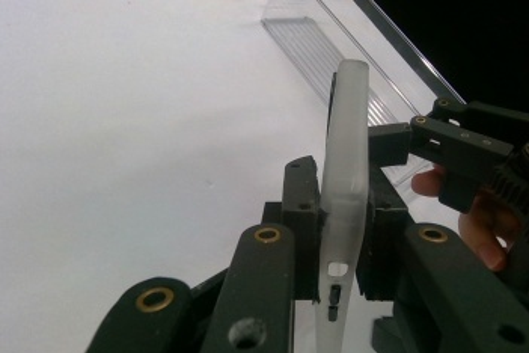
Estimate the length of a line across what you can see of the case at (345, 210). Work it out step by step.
Real size ≈ 1.1 cm
Endpoints: (322, 209), (366, 212)
Size in pixels = √((366 - 322)² + (212 - 209)²) = 44 px
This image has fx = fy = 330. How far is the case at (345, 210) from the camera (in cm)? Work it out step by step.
Distance from the camera = focal length · real size / size in pixels = 330 · 1.1 / 44 = 8.3 cm
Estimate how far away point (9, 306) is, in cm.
15.7
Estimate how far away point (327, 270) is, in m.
0.088
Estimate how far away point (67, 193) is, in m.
0.194
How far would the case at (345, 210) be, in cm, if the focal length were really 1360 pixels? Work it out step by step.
Distance from the camera = focal length · real size / size in pixels = 1360 · 1.1 / 44 = 34.0 cm
